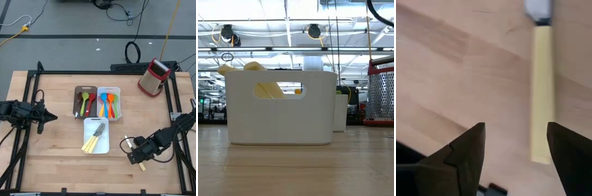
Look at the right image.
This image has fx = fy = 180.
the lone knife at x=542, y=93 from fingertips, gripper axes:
1 in to the right, 1 in up, 1 in forward
